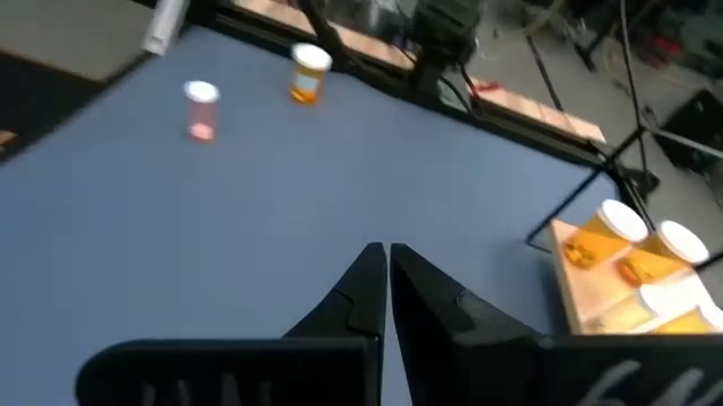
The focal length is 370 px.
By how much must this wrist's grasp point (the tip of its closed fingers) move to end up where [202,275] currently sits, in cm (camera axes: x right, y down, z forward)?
(-13.8, 4.3, 19.0)

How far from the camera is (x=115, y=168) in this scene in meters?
0.342

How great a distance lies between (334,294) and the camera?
73 millimetres

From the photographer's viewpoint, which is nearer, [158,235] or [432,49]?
[158,235]

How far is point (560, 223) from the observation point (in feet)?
1.353

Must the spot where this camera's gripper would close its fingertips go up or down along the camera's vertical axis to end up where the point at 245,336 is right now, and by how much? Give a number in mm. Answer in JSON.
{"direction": "down", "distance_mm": 85}

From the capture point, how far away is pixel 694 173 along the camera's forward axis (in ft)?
9.490

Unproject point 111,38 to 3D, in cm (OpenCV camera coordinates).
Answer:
(-125.9, -82.2, 184.6)

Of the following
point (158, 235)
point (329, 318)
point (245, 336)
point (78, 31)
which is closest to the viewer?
point (329, 318)

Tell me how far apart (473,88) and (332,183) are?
1.156ft

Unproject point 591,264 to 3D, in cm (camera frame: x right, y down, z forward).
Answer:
(23.7, 6.5, 37.4)

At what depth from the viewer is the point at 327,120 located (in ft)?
1.614

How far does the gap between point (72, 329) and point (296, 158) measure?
0.255 meters

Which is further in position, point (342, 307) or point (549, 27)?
point (549, 27)

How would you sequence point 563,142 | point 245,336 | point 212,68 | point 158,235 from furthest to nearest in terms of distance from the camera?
point 563,142, point 212,68, point 158,235, point 245,336

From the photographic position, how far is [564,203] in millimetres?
399

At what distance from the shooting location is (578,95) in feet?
10.323

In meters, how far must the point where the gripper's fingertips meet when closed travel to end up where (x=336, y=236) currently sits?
0.261

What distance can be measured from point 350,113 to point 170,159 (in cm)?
24.7

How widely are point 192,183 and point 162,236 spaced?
0.067 meters

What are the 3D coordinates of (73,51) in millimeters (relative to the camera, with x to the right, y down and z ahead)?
(-1332, -698, 1698)

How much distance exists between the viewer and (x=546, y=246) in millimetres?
446

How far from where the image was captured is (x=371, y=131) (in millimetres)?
503

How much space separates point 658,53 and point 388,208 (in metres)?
5.067

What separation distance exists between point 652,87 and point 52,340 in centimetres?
494.7

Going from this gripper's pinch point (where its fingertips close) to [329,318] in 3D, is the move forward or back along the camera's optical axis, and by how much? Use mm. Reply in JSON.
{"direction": "back", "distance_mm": 46}

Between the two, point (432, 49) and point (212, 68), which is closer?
point (212, 68)
